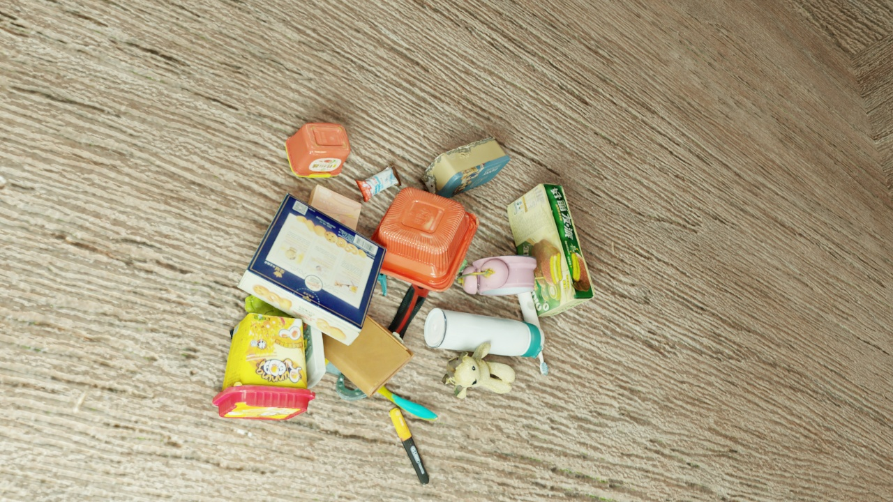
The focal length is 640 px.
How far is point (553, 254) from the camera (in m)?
1.216
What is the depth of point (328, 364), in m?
0.931
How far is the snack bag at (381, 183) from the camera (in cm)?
114.3
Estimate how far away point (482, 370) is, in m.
1.030
